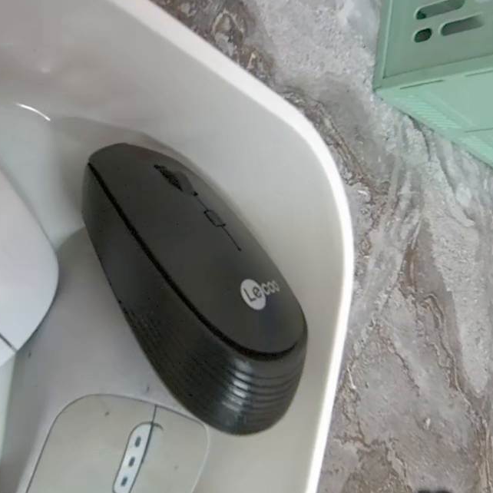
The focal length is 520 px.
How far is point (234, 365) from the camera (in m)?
0.138
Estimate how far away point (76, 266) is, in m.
0.164
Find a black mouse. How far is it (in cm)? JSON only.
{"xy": [200, 290], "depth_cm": 14.4}
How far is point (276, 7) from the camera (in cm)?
23.9
